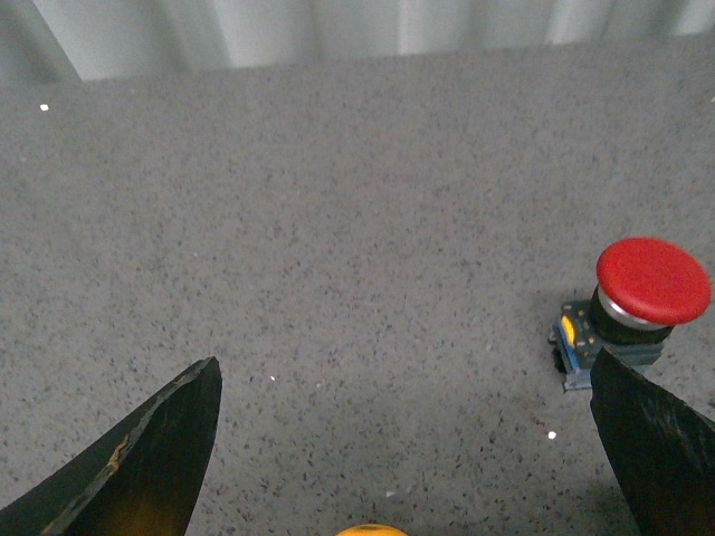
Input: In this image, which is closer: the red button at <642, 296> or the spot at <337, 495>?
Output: The nearer one is the red button at <642, 296>.
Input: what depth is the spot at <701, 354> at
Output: I'd say 219mm.
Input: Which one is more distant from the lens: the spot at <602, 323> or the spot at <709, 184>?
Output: It's the spot at <709, 184>.
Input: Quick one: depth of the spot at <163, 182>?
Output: Estimated at 337mm.
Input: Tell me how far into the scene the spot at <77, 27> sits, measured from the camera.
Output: Depth: 407mm.
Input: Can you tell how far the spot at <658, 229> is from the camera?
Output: Roughly 269mm.
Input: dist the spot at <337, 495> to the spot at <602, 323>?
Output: approx 133mm
